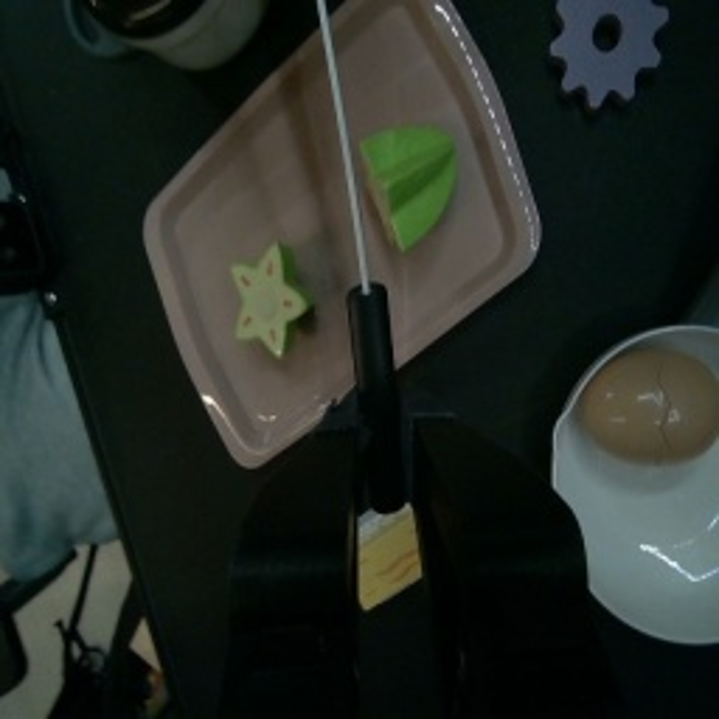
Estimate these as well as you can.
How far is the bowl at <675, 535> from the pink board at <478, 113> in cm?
about 19.5 centimeters
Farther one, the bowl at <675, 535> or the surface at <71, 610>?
the surface at <71, 610>
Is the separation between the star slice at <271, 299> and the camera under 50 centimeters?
yes
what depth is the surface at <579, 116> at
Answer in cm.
about 22.9 centimeters
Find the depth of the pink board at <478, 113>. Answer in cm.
about 23.3 centimeters
